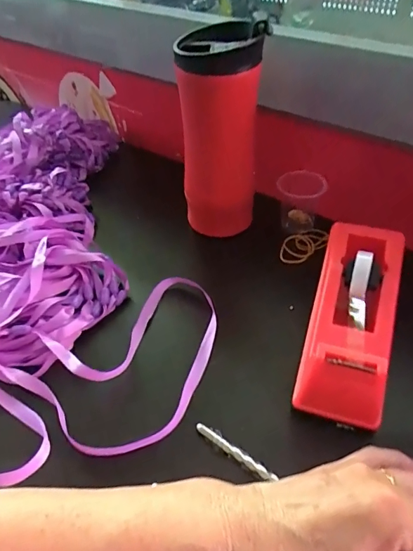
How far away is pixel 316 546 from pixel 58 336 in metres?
0.245

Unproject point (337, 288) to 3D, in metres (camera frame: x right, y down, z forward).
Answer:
(0.099, 0.010, 0.326)

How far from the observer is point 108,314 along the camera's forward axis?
0.397m

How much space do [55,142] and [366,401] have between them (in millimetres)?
479

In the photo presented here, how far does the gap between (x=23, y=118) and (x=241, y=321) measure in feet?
1.288

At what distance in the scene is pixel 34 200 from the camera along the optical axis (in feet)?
1.552

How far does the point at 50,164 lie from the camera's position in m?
0.565

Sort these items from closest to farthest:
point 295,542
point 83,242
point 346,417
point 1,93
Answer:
point 295,542, point 346,417, point 83,242, point 1,93

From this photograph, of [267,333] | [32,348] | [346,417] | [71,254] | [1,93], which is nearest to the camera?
[346,417]

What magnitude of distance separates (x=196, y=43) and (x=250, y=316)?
1.101 feet

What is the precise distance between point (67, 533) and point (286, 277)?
40.7 centimetres

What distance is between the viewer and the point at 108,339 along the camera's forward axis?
406mm

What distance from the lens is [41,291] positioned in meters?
0.389

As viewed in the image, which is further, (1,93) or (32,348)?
(1,93)

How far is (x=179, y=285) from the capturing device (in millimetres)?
419

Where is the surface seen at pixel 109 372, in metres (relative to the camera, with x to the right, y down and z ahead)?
(-0.075, 0.075, 0.333)

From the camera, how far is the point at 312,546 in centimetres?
21.2

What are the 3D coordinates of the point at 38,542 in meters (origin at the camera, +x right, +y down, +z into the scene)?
(-0.083, 0.132, 0.214)

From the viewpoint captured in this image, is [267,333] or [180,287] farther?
[267,333]

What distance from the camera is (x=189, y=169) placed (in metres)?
0.420

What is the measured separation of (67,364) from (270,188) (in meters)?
0.335

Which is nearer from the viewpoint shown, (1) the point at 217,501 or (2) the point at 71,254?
(1) the point at 217,501

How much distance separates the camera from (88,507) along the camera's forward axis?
23.2 cm
